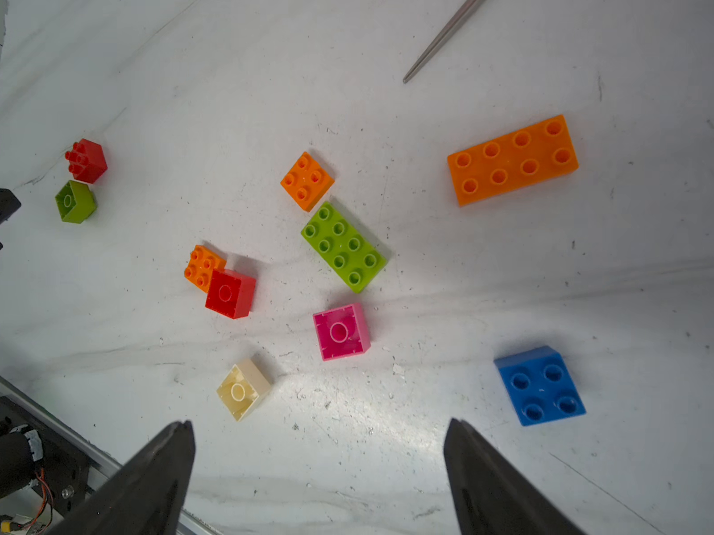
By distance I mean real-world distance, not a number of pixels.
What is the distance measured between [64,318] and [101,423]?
0.129m

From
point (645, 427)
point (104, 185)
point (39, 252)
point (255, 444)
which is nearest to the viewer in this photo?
point (645, 427)

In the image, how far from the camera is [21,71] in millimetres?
363

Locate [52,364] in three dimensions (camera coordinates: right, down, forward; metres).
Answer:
(-0.375, 0.112, 0.324)

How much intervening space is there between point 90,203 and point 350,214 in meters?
0.310

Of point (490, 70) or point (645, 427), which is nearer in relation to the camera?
point (645, 427)

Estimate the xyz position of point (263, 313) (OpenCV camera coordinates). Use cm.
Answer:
(-8.2, 3.7, 24.9)

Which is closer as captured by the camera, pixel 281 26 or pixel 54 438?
pixel 281 26

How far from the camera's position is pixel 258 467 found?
0.244 meters

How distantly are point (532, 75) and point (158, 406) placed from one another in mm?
397

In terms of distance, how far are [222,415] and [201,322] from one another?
8.0 cm

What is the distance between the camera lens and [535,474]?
0.196 m

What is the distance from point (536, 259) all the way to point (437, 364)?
87 millimetres

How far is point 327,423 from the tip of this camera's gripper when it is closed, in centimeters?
14.9

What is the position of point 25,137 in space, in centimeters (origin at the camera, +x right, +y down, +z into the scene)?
(-45.6, -16.8, 35.6)

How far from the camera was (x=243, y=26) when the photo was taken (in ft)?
0.867

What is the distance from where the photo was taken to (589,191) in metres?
0.194

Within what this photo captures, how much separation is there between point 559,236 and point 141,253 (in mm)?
359

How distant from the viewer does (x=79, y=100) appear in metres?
0.326

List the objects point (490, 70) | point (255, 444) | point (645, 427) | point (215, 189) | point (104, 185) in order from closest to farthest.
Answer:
point (645, 427), point (490, 70), point (255, 444), point (215, 189), point (104, 185)

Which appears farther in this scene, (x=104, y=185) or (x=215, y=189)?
(x=104, y=185)

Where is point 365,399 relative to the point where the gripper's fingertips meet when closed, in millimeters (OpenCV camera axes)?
(16, 40, 129)

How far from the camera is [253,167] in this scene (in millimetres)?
256

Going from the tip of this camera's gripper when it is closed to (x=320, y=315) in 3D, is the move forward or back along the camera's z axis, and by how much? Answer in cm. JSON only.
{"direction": "forward", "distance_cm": 11.8}

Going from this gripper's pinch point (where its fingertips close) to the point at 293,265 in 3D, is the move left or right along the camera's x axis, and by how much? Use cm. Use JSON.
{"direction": "left", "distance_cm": 4.2}

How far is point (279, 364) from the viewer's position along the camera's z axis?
0.243m

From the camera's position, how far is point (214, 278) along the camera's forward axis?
23.8cm
